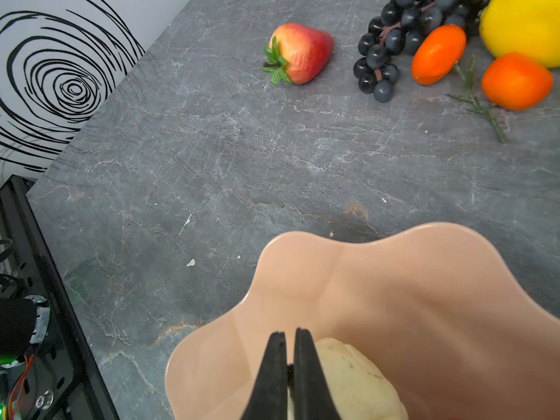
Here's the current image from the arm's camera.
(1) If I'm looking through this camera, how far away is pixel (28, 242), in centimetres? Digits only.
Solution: 35.3
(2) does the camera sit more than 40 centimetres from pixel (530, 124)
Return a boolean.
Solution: false
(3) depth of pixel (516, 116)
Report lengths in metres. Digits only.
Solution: 0.185
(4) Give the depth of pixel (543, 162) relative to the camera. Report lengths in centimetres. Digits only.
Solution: 16.9
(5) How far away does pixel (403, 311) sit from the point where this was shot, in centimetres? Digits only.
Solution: 15.1
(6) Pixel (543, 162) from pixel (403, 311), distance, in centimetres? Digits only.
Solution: 15.2
